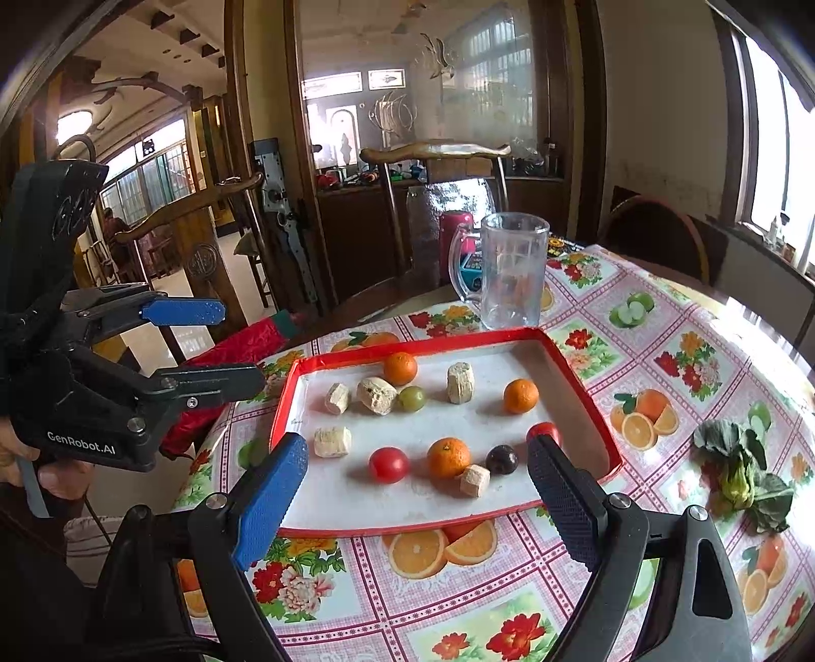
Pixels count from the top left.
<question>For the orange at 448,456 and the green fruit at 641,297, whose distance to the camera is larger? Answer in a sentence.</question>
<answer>The green fruit is farther.</answer>
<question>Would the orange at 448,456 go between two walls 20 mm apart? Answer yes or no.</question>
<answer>no</answer>
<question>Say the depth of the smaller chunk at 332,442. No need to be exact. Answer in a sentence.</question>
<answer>That's 262 mm.</answer>
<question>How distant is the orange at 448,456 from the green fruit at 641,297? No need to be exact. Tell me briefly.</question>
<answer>Estimated: 374 mm.</answer>
